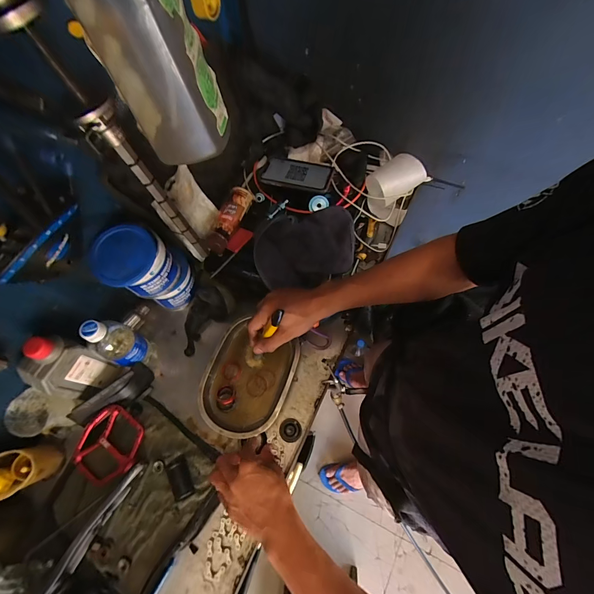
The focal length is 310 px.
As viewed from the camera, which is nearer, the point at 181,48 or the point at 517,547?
the point at 181,48

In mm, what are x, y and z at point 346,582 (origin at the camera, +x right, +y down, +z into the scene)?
(55, 318, 342)

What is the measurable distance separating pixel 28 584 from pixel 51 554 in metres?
0.039

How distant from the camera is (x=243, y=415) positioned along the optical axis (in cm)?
55.4

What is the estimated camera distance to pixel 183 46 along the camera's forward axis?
176 mm

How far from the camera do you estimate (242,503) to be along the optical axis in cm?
41.4

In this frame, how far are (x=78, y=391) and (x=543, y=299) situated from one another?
67.9 cm

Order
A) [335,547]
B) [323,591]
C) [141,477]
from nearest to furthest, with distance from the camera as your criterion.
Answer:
[323,591], [141,477], [335,547]

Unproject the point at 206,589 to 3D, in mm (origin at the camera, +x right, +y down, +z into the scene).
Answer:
(-133, 430, 453)

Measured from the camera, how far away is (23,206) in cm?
33.2

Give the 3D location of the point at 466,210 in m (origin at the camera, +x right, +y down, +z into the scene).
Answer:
(0.415, -0.212, 0.750)

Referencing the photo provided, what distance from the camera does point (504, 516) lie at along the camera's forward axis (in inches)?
8.34

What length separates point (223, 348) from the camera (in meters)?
0.590

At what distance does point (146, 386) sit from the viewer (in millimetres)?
575

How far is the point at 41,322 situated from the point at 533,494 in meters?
0.619

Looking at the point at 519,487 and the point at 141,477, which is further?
the point at 141,477

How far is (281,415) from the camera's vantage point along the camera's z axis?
55.0cm

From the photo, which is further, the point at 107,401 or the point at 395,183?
the point at 395,183

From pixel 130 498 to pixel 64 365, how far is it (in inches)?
9.57

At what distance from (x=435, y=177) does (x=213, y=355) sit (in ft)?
2.022

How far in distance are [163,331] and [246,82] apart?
0.502 metres

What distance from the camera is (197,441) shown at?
53.8 cm

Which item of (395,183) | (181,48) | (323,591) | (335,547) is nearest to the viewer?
(181,48)
